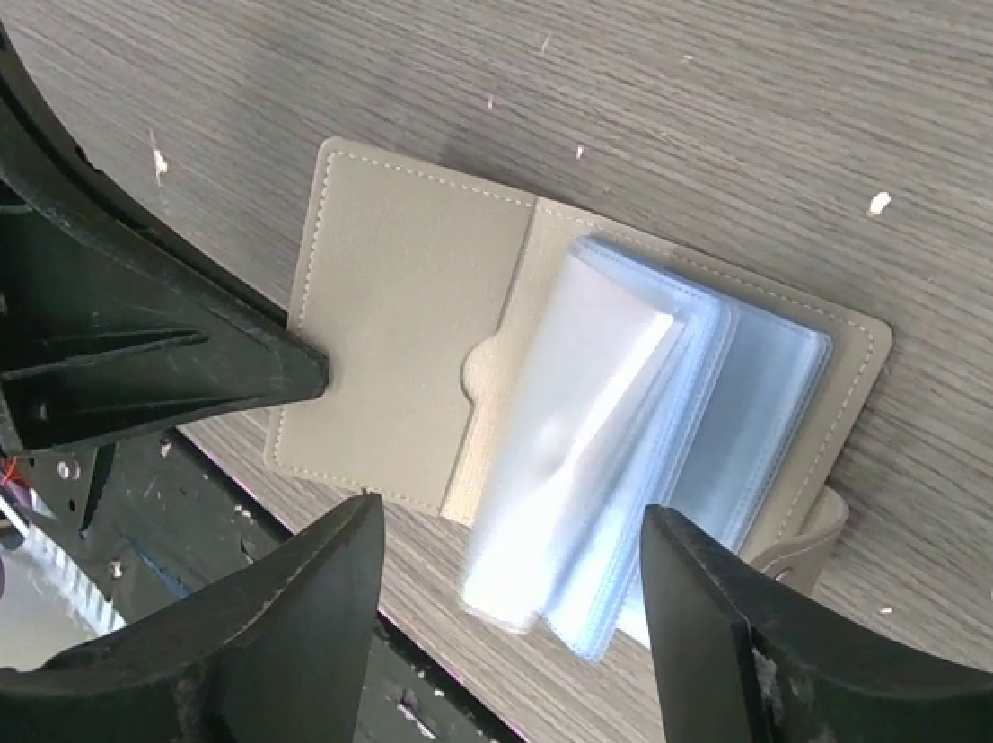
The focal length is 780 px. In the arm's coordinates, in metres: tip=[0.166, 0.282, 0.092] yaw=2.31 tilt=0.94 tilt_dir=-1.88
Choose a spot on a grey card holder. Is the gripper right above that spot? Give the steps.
Grey card holder: at (433, 255)
Where the gripper would land: (597, 492)
Offset right in the picture ≈ -0.059 m
Offset up in the picture ≈ 0.060 m
Picture right, in the arm's axes = (cos(yaw), sin(yaw)) = (cos(2.31), sin(2.31)) = (-0.674, 0.739)
Picture up, in the arm's axes = (-sin(yaw), cos(yaw)) = (-0.739, -0.674)
Move = offset right × picture right + offset up × picture up = -0.059 × (-0.674, 0.739) + 0.060 × (-0.739, -0.674) = (-0.005, -0.084) m
Target = tip + move = (0.166, 0.282) + (-0.005, -0.084) = (0.161, 0.198) m
Distance to move = √((-0.005)² + (-0.084)²) = 0.084 m
Lined up (within 0.02 m)? 0.084 ≥ 0.02, so no
